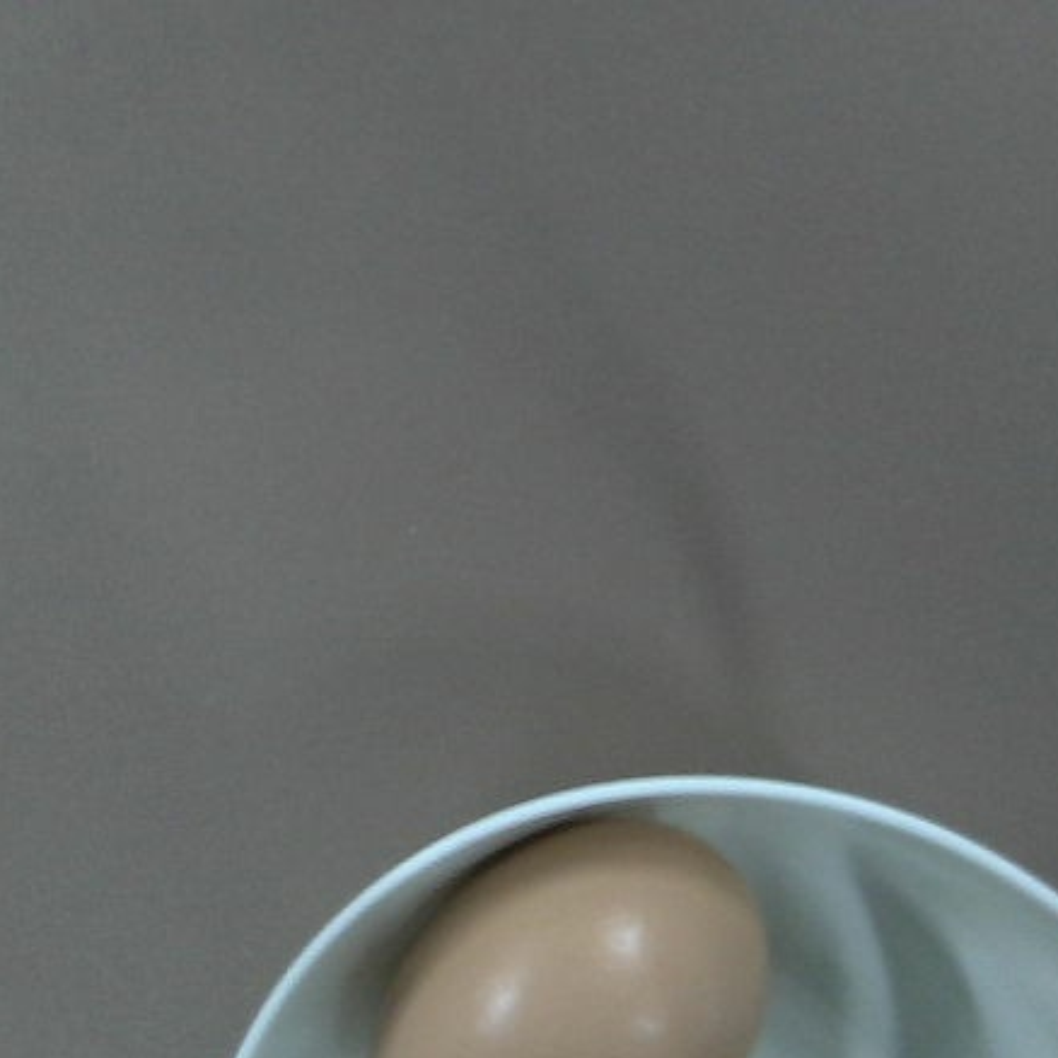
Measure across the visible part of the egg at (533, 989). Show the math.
Actual span ≈ 4.8 cm
Edge pixels: (392, 989), (766, 989)
Apparent span = 766 - 392 = 374 px
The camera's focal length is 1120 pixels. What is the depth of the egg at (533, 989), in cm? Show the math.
Distance = focal length × actual span / apparent span = 1120 × 4.8 / 374 = 14.4 cm
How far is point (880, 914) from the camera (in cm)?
15.4
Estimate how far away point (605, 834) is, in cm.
14.6
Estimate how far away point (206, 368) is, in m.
0.176
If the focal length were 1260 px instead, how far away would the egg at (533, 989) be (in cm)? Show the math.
Distance = focal length × actual span / apparent span = 1260 × 4.8 / 374 = 16.2 cm
